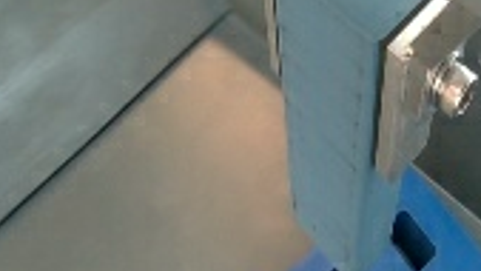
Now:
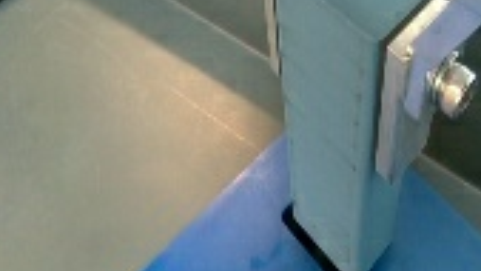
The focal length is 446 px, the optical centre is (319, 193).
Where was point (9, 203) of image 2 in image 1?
[211, 194]
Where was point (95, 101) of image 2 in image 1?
[255, 134]
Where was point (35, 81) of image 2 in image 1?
[215, 115]
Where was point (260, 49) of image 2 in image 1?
hidden
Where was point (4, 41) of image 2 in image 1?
[191, 83]
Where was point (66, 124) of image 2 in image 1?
[239, 147]
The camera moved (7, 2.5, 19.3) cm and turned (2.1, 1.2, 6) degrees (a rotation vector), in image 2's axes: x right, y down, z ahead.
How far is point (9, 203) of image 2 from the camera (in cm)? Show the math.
In image 1: (211, 194)
Lens distortion: small
Without the rotation = (211, 194) rotated by (-2.1, -1.2, -6) degrees = (202, 222)
Parallax in x = 202 - 9 = 193 px
Pixels from centre = 202 - 319 = -117 px
Depth = (focal length * move right - pixels from centre * move ahead) / parallax = (446 * 7 - (-117) * 19.3) / 193 = (3122 - (-2258.1)) / 193 = 5380.1 / 193 = 27.9 cm
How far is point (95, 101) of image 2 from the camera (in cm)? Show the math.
In image 1: (255, 134)
Lens distortion: small, but non-square pixels can throw off triangulation
Estimated depth: about 30.6 cm
